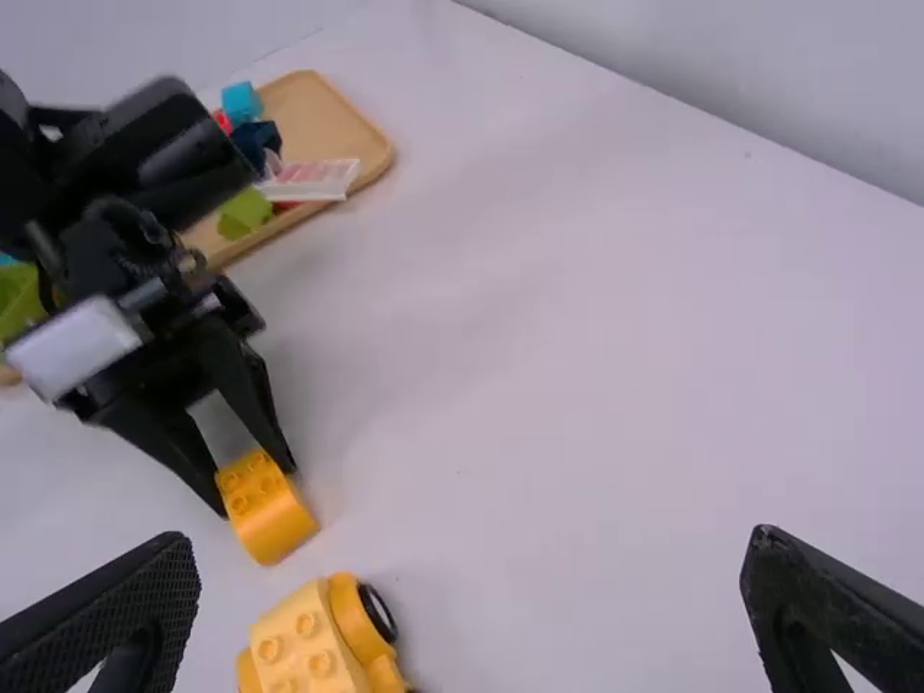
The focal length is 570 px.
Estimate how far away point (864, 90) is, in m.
0.33
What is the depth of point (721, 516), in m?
0.24
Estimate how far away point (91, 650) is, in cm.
7.0
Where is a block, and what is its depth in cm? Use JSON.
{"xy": [270, 520], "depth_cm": 27.3}
